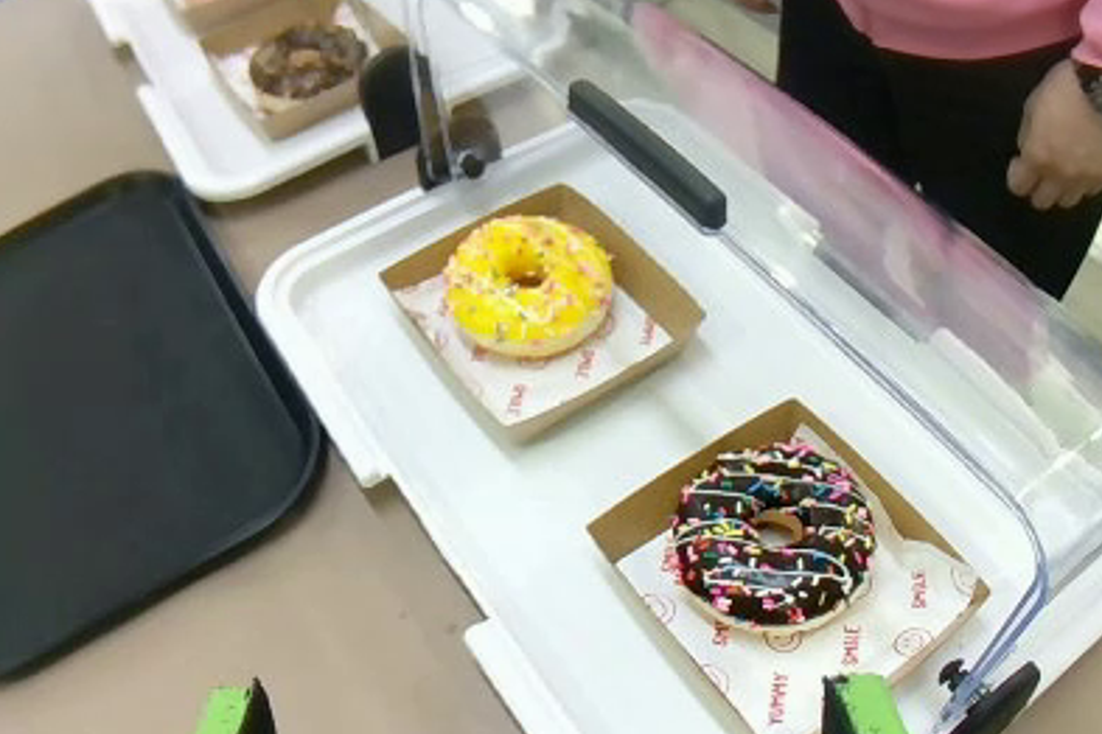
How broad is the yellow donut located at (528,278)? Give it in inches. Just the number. 3.5
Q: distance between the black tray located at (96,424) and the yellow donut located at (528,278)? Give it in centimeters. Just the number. 27.1
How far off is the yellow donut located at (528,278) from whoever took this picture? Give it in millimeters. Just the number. 556
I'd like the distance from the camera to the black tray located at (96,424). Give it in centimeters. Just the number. 54.6
